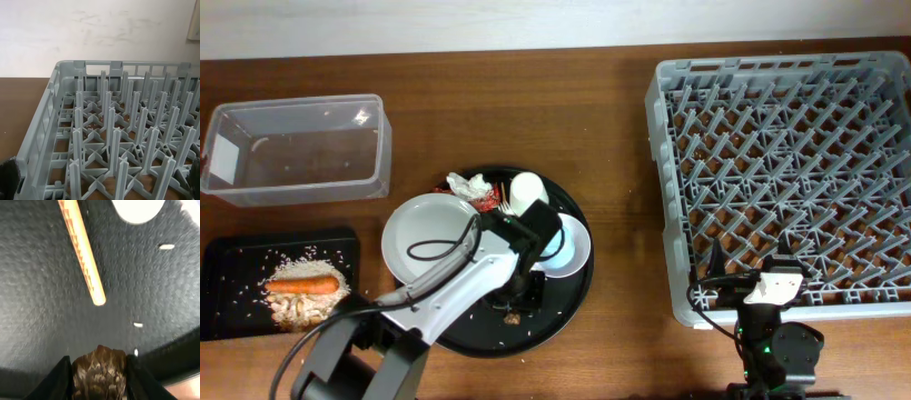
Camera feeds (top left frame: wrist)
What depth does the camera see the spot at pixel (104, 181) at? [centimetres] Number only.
26.8
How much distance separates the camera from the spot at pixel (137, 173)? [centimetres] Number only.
28.1
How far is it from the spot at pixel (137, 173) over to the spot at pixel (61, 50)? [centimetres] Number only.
44.1
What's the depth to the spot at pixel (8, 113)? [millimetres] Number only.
431
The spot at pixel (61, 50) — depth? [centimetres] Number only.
57.8
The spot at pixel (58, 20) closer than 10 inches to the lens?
no
